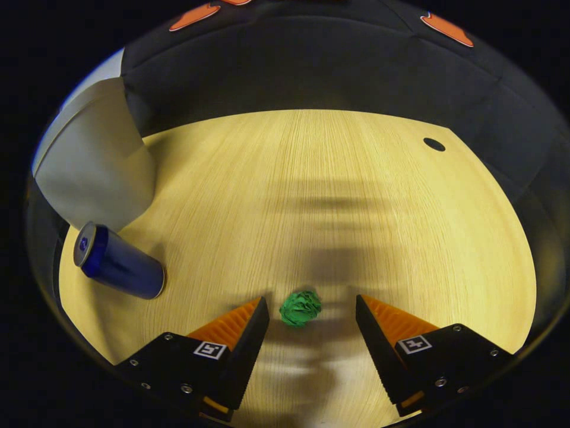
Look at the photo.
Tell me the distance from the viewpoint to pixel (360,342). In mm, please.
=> 121 mm
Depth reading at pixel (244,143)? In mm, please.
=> 306 mm
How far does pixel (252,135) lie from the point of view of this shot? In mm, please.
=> 322 mm
